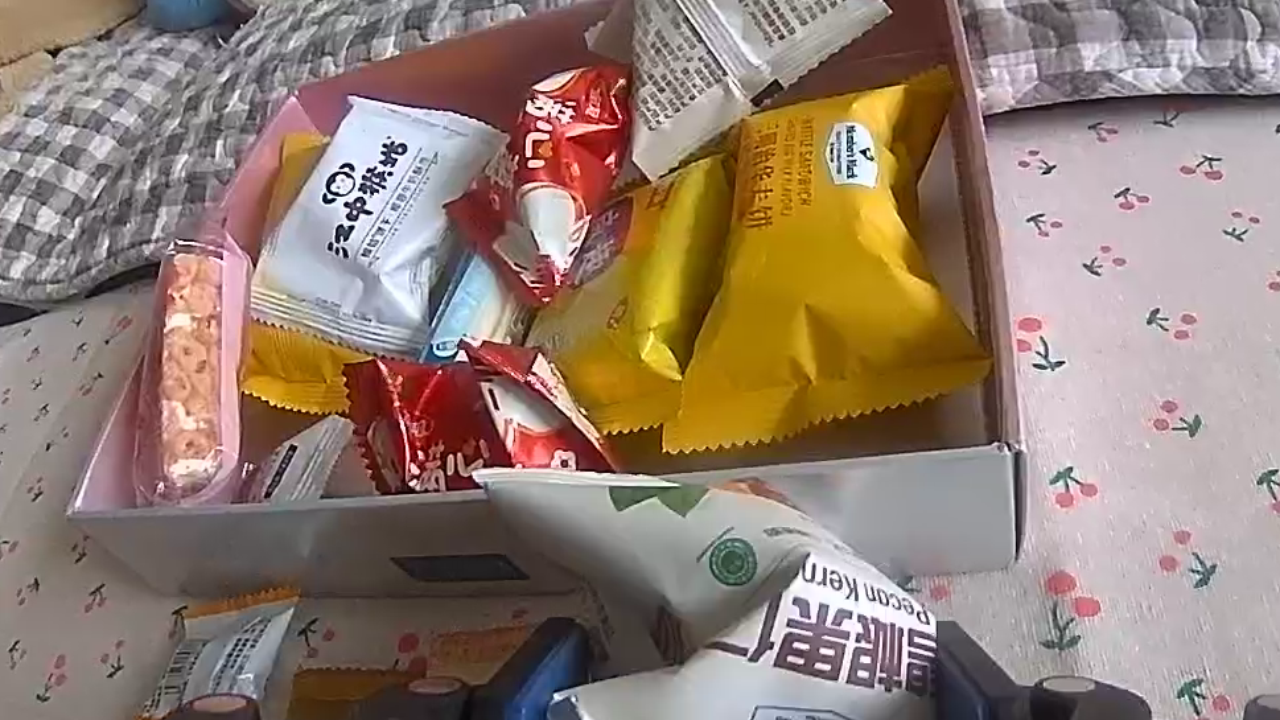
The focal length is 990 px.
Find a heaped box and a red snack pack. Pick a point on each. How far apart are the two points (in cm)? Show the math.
Heaped box: pixel (924, 485), depth ≈ 17.9 cm
Red snack pack: pixel (527, 210), depth ≈ 25.1 cm
Gap across the image ≈ 11.2 cm
Depth gap = 25.1 − 17.9 = 7.2 cm
Straight-line distance = √(gap across the image² + depth gap²) = √(11.2² + 7.2²) = 13.3 cm
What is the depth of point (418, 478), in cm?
21.0
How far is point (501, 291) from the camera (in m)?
0.26
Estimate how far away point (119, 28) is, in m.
0.66
